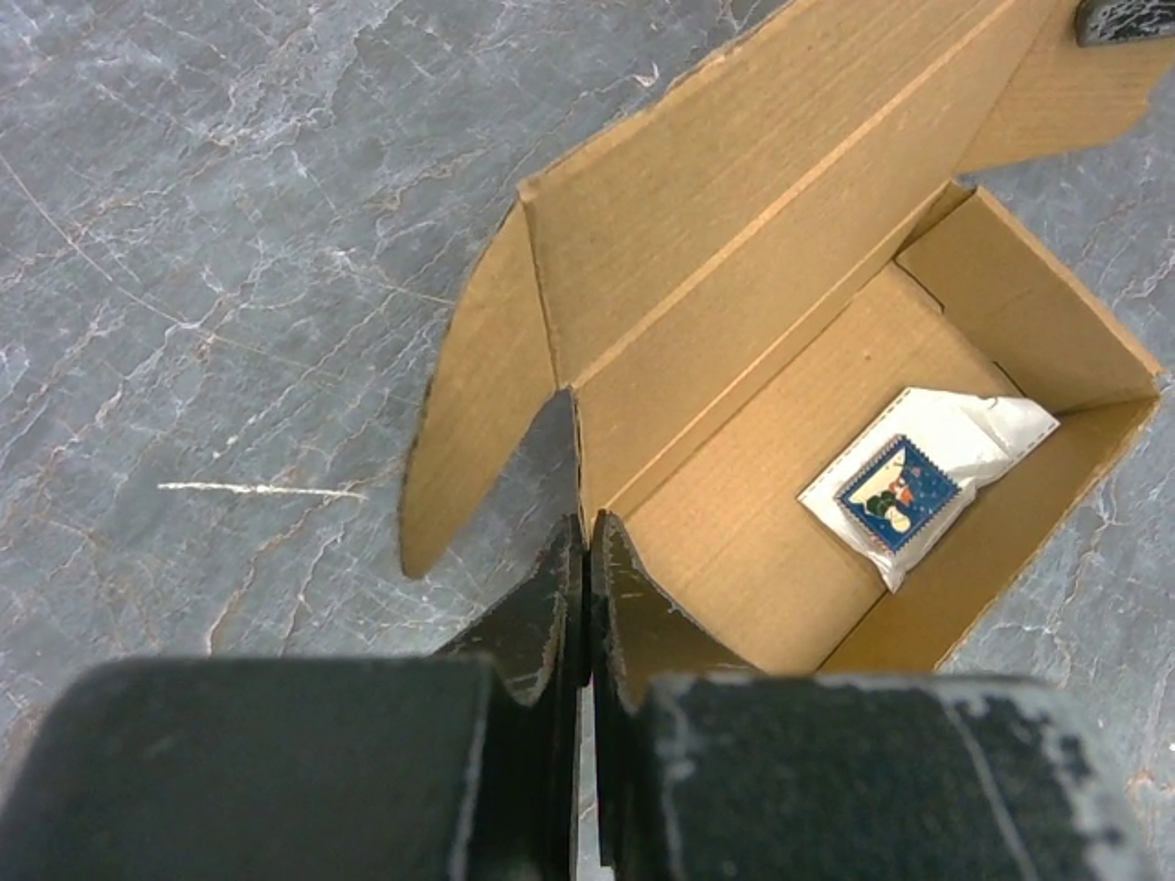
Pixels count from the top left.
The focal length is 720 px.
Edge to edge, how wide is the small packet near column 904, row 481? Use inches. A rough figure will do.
approx. 2 in
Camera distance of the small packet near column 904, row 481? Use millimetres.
approx. 265 mm
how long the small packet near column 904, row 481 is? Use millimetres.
approx. 79 mm
